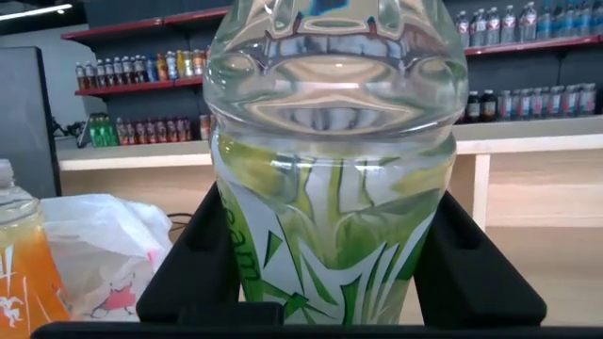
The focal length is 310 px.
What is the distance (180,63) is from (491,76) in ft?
5.896

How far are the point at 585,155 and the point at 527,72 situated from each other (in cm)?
157.7

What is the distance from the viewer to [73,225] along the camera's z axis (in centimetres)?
42.3

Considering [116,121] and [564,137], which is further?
[116,121]

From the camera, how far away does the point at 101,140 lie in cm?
192.6

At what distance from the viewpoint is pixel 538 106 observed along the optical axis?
5.232 feet

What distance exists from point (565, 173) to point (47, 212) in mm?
751

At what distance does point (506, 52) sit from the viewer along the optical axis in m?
1.595

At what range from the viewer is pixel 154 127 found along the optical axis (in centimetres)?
191.0

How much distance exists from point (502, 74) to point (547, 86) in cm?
25.6

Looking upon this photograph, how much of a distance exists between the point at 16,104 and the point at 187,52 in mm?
1401

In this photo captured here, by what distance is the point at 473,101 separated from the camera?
1.689 meters

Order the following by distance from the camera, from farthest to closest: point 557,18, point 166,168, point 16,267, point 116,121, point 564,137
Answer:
point 116,121 → point 557,18 → point 166,168 → point 564,137 → point 16,267

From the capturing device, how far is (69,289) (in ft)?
1.332

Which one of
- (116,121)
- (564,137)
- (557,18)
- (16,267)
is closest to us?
(16,267)

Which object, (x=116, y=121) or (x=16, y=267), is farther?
(x=116, y=121)

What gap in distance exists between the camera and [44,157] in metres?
0.549

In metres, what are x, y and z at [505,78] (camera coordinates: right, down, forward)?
(1.159, -0.508, 1.721)

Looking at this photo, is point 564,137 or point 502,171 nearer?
point 564,137

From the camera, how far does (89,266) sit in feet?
1.420

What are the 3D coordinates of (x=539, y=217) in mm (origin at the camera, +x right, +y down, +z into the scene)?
(391, 80, 498)

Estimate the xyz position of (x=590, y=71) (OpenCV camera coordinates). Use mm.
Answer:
(1575, -530, 1657)

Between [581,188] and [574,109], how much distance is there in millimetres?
1498
